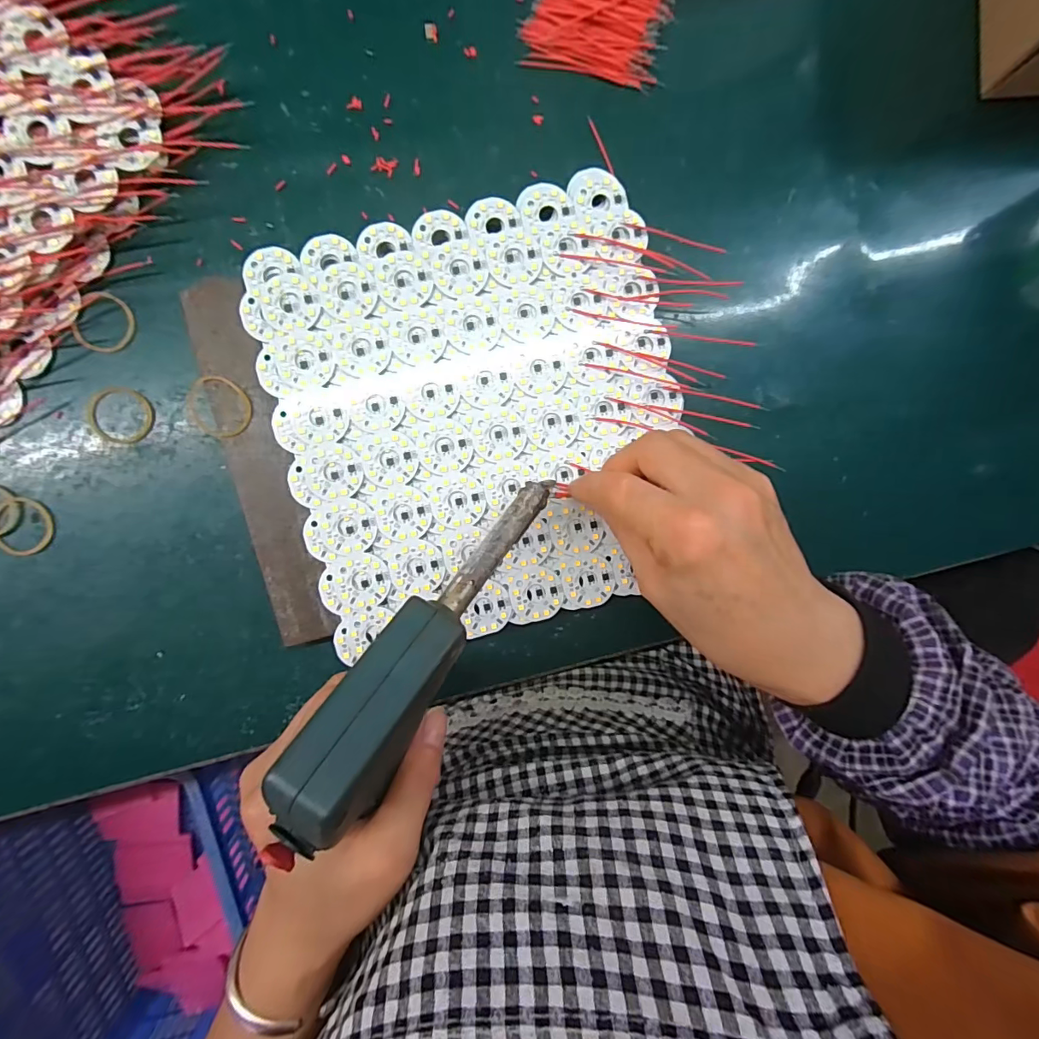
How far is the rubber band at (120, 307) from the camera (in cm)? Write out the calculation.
Endpoints: (71, 326), (137, 326)
Physical size ≈ 3.6 cm
Size in pixels = 137 - 71 = 66 px
Focal length ≈ 480 px
Depth = focal length · physical size / size in pixels = 480 · 3.6 / 66 = 26.2 cm
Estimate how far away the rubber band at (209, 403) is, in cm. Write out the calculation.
Endpoints: (187, 407), (254, 407)
Physical size ≈ 3.6 cm
Size in pixels = 254 - 187 = 67 px
Depth = focal length · physical size / size in pixels = 480 · 3.6 / 67 = 25.8 cm
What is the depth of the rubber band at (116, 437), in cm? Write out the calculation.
Endpoints: (85, 416), (156, 416)
Physical size ≈ 3.9 cm
Size in pixels = 156 - 85 = 71 px
Depth = focal length · physical size / size in pixels = 480 · 3.9 / 71 = 26.4 cm
